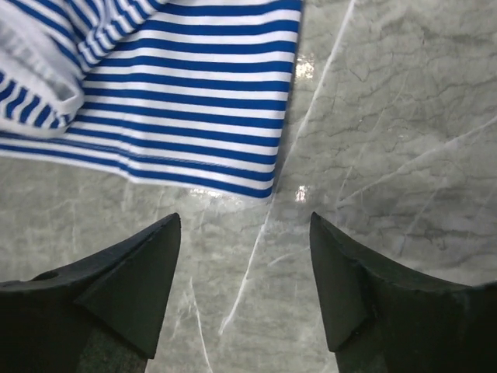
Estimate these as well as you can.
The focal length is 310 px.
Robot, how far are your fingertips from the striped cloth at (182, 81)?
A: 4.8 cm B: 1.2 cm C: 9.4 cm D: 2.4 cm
C
